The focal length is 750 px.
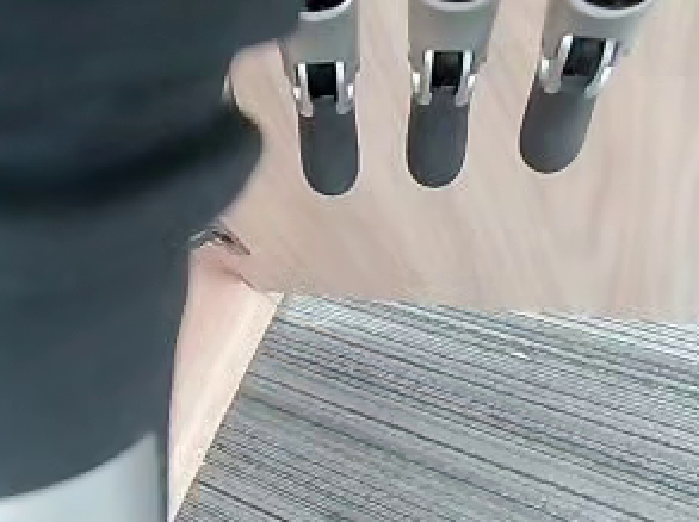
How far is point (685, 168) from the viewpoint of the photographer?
434mm

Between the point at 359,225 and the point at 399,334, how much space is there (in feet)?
0.489

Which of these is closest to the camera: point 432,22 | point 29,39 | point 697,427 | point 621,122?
point 29,39

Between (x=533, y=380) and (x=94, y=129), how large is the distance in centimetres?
62.5

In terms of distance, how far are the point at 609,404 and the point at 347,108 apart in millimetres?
507

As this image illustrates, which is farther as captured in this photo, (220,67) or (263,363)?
(263,363)

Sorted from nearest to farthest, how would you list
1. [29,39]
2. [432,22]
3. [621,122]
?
[29,39], [432,22], [621,122]

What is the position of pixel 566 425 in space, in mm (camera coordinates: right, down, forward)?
(175, 134, 613)

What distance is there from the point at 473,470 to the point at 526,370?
0.322ft

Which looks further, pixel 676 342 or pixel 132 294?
pixel 676 342

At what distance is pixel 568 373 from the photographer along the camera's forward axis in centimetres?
63.7

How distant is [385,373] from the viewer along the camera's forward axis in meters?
0.684

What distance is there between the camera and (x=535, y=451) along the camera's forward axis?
607mm

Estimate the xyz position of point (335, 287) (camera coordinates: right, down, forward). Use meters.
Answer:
(-0.014, 0.025, 0.707)

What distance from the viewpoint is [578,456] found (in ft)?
1.961

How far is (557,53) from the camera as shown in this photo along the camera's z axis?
0.513 feet

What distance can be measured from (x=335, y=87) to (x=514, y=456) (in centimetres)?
50.0

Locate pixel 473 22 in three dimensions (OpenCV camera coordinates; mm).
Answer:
(23, -44, 154)

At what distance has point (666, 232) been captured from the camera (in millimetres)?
515

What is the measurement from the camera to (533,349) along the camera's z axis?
65.6cm

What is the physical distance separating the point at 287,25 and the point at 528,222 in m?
0.495

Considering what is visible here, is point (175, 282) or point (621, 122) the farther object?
point (621, 122)

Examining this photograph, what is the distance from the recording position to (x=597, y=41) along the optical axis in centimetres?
15.0
